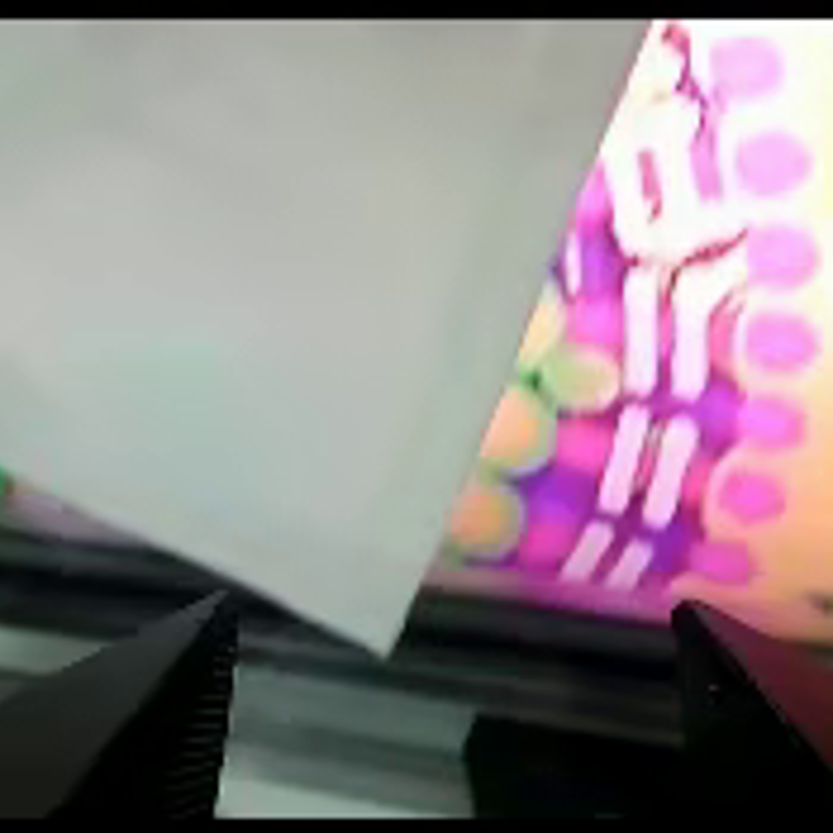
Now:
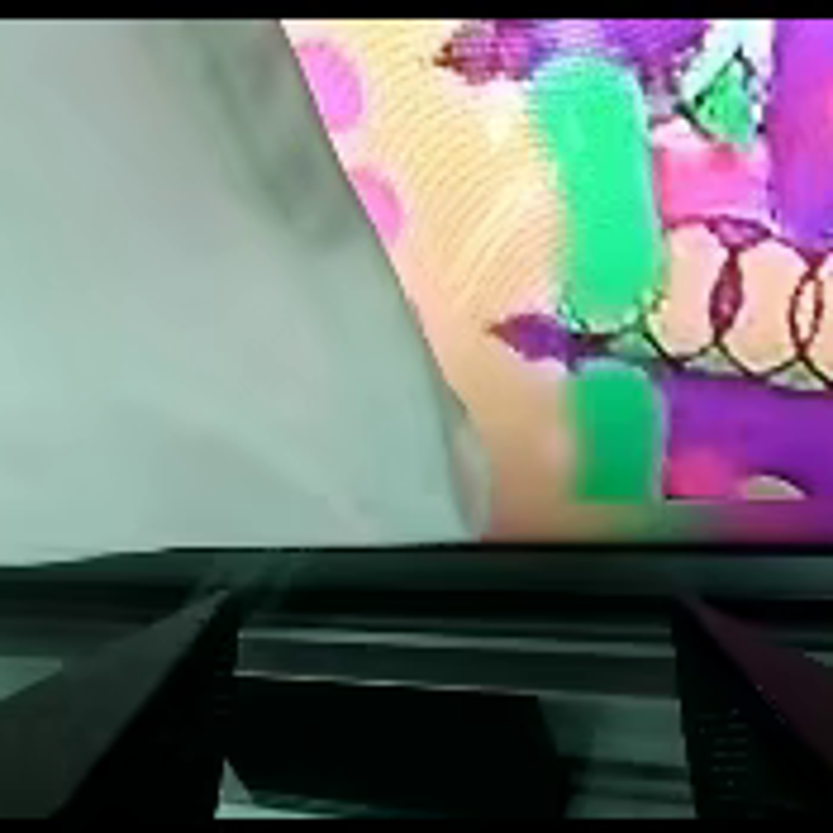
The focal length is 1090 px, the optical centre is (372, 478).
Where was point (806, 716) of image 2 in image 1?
on the gripper
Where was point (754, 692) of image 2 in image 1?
on the gripper
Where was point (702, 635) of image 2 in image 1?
on the gripper
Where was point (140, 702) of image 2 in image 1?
on the gripper
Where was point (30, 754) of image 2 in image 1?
on the gripper
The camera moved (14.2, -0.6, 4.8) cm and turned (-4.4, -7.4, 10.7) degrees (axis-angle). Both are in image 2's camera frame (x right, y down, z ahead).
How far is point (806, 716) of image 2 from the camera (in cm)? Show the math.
Same point in image 1: it moves with the camera, so can't triangulate
Depth by eye: about 12.1 cm
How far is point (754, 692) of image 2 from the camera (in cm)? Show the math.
Same point in image 1: it moves with the camera, so can't triangulate
Depth by eye: about 13.4 cm
